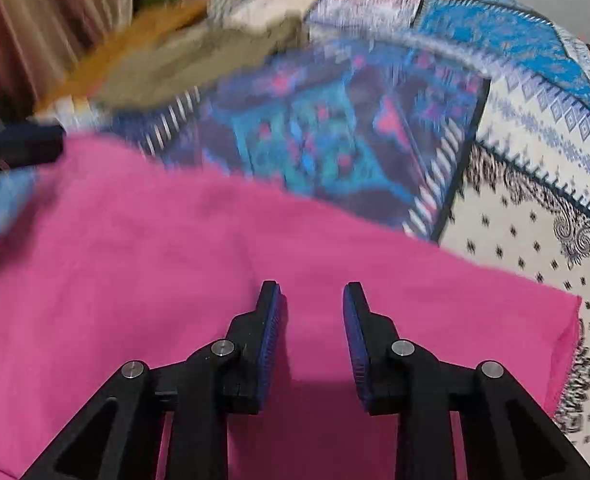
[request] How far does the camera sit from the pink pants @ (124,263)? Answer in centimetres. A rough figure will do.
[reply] The pink pants @ (124,263) sits about 15 centimetres away.
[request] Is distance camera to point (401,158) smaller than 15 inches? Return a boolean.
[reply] true
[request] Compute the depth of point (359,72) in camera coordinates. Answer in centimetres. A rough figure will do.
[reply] Roughly 20 centimetres.
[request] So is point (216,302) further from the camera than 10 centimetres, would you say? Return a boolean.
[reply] true
